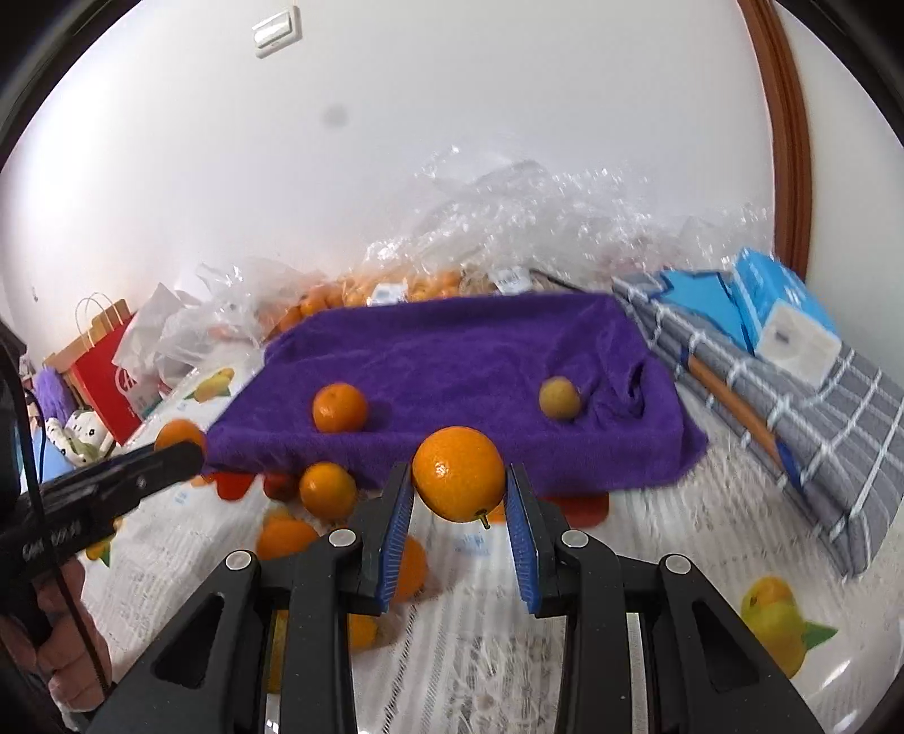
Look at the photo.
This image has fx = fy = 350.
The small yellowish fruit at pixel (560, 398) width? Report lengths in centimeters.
2.8 cm
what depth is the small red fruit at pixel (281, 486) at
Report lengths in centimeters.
20.2 cm
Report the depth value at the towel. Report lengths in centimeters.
30.8 cm
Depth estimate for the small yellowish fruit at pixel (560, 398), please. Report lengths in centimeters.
21.9 cm
